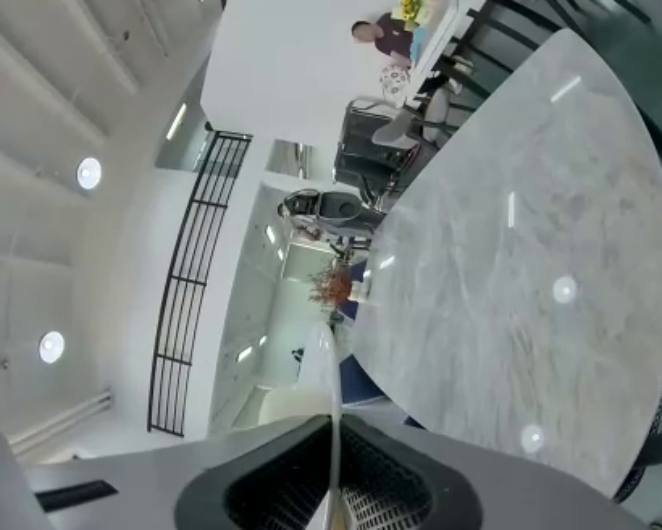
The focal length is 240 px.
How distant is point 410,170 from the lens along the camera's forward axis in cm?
320.2

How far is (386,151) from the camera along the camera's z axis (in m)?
3.292

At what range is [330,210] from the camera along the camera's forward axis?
7.973 feet

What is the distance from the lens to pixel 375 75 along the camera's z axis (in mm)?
2737

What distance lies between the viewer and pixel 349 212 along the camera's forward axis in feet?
7.959

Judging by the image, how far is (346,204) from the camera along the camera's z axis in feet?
8.020

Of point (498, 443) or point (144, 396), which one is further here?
point (144, 396)

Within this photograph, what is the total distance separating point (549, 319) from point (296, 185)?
4.854 m

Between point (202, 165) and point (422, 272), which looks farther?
point (202, 165)

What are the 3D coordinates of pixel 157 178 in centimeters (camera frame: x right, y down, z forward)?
(-354.1, -185.4, 441.0)

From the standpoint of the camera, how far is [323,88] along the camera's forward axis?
3.136 metres

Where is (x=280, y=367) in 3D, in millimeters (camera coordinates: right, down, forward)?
(-1500, 2962, 6666)

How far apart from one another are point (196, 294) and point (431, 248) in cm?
457.1

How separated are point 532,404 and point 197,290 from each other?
4831 mm

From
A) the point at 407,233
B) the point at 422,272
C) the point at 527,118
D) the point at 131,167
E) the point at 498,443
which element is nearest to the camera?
the point at 498,443

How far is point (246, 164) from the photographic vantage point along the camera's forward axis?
4566 millimetres

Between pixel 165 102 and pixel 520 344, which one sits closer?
pixel 520 344

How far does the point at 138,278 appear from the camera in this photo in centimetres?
406.1

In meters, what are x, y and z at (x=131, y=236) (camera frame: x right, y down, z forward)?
(-3.948, -0.659, 4.154)

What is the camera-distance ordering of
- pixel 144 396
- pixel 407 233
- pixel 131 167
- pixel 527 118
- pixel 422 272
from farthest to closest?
pixel 131 167
pixel 144 396
pixel 407 233
pixel 422 272
pixel 527 118

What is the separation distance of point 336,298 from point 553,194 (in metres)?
0.867

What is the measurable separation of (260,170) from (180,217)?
1802 millimetres

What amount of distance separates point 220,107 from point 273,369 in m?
6.474
